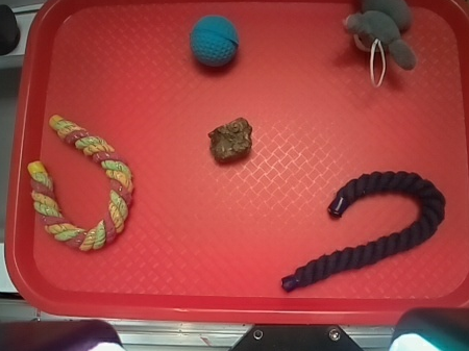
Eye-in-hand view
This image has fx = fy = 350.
the blue ball - width: 4.0 centimeters
the red tray z distance from camera: 29.5 centimeters
camera-to-brown rock distance: 28.8 centimeters
